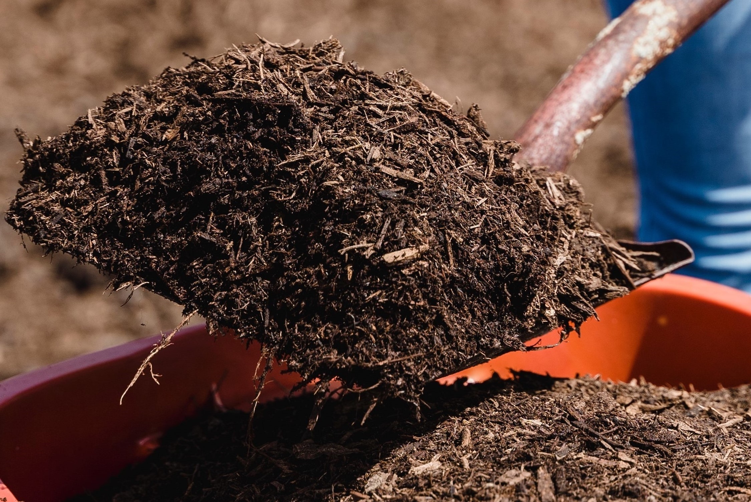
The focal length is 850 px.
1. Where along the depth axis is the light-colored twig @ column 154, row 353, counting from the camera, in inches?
18.1 inches
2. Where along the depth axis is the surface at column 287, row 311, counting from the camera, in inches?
17.3 inches
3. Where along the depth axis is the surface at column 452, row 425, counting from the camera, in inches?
20.0 inches
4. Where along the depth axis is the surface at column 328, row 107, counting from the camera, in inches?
18.4 inches
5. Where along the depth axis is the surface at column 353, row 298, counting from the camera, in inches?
16.8 inches
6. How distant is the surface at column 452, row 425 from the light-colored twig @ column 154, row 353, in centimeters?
17.9 centimeters
